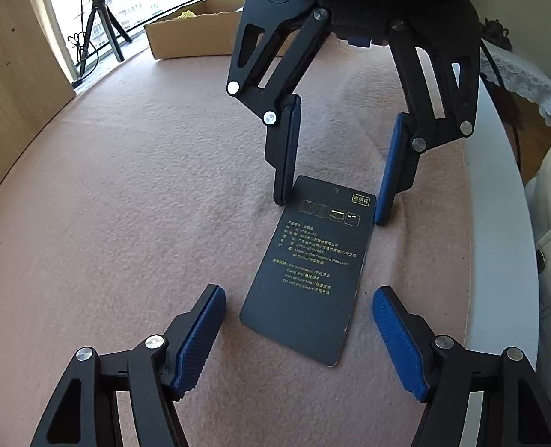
Of the pink felt-covered tabletop at x=126, y=205 and the point at x=365, y=250, the more remote from the camera is the pink felt-covered tabletop at x=126, y=205.
The point at x=175, y=119 lies at roughly 25.8 centimeters from the camera.
Looking at the point at x=491, y=183 and the point at x=134, y=395, what sits nearer the lens is the point at x=134, y=395.
The distance between the camera and the point at x=358, y=148 comes out to 20.6 centimeters.
Measured in 3D, the distance from the point at x=358, y=148 to the pink felt-covered tabletop at x=126, y=205 is 20.2 centimeters.
The range from the camera to the point at x=193, y=358 is 8.4 centimeters.
The image puts the point at x=352, y=403 at a depth of 11.2 centimeters.
